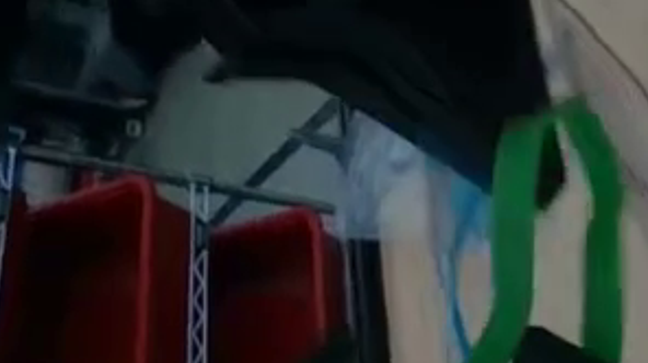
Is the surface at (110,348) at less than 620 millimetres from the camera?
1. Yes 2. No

2. No

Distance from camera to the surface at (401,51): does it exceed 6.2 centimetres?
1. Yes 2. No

1. Yes

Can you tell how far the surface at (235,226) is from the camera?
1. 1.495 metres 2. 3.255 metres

1. 1.495 metres

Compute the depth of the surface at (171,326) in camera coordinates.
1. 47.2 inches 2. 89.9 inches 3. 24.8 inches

1. 47.2 inches

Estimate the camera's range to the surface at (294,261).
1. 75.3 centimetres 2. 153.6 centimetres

2. 153.6 centimetres

